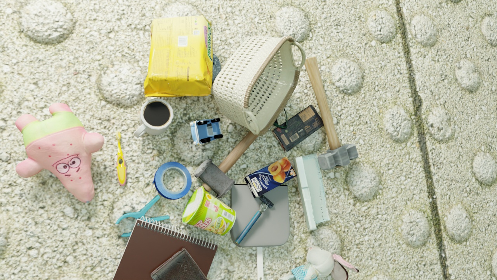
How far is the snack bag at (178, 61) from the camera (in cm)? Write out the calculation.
Edge pixels: (179, 16), (179, 96)
True size ~ 19.5 cm
Apparent size = 96 - 16 = 80 px
Focal length ~ 360 px
Depth = focal length * true size / apparent size = 360 * 19.5 / 80 = 87.8 cm
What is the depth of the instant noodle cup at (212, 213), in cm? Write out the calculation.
Edge pixels: (188, 201), (231, 228)
True size ~ 12.6 cm
Apparent size = sqrt((231 - 188)**2 + (228 - 201)**2) = 51 px
Depth = focal length * true size / apparent size = 360 * 12.6 / 51 = 88.9 cm
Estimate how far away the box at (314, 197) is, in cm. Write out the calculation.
Edge pixels: (302, 156), (316, 228)
True size ~ 20.3 cm
Apparent size = sqrt((316 - 302)**2 + (228 - 156)**2) = 73 px
Depth = focal length * true size / apparent size = 360 * 20.3 / 73 = 100.1 cm
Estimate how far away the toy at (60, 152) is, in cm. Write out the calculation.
Edge pixels: (66, 105), (67, 190)
True size ~ 19.1 cm
Apparent size = sqrt((67 - 66)**2 + (190 - 105)**2) = 85 px
Depth = focal length * true size / apparent size = 360 * 19.1 / 85 = 80.9 cm
